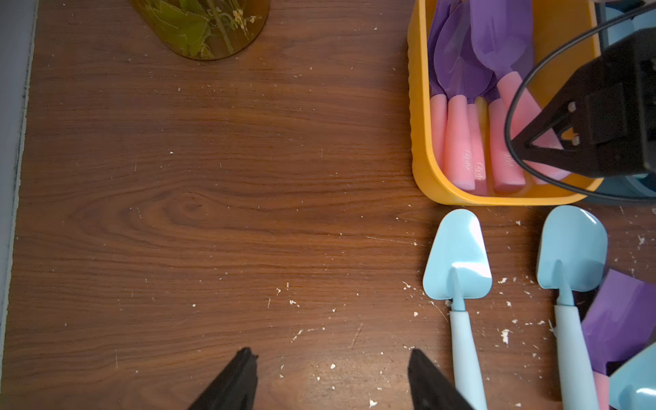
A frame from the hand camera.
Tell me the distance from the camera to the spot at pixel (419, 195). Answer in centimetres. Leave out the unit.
26.2
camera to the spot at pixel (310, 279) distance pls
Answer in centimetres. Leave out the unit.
24.9
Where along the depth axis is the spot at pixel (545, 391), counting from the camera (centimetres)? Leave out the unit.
24.4
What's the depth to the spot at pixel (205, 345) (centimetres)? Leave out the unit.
23.9
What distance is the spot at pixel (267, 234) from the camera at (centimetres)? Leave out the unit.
25.3
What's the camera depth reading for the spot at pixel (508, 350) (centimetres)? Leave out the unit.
24.7
